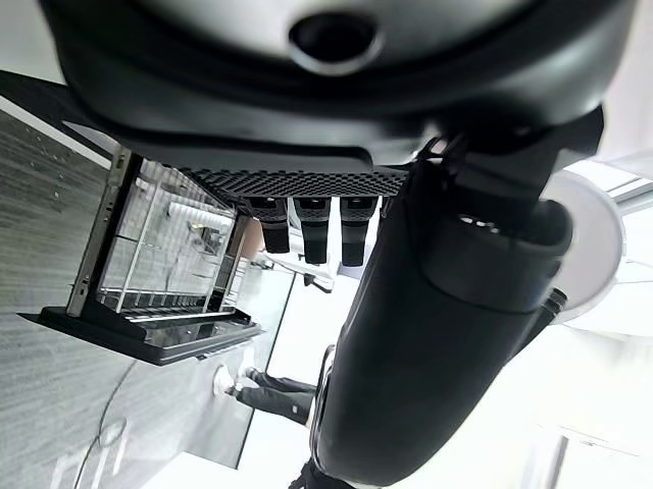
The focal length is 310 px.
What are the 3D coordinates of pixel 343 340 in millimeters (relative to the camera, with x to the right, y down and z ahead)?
(1, 21, 78)

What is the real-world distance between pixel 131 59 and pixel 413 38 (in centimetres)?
4.0

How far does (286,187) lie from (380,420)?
7.1 cm

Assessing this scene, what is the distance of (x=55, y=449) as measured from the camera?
96.5cm

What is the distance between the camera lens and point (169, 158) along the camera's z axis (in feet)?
0.203

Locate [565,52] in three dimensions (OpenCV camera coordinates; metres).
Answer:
(0.030, -0.027, 0.041)

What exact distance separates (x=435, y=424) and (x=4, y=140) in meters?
0.952

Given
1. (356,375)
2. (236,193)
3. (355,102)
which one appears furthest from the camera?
(236,193)

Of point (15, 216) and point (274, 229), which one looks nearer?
point (274, 229)

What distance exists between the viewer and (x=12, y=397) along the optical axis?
0.775m

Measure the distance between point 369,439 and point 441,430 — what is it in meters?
0.018

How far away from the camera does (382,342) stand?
6.6 centimetres

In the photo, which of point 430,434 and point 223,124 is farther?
point 430,434

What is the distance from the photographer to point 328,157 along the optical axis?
0.198 ft

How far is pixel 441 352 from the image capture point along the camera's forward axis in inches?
2.54

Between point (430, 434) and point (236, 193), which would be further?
point (236, 193)

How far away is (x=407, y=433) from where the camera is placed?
0.077 metres

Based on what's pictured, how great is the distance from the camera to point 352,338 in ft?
0.238

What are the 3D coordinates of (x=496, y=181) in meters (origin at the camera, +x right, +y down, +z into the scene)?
(0.026, -0.013, 0.052)

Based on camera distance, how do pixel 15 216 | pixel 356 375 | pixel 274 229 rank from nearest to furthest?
pixel 356 375, pixel 274 229, pixel 15 216

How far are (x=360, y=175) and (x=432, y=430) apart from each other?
70 millimetres

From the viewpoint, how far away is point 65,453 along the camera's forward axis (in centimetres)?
101.5

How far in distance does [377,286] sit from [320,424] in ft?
0.194
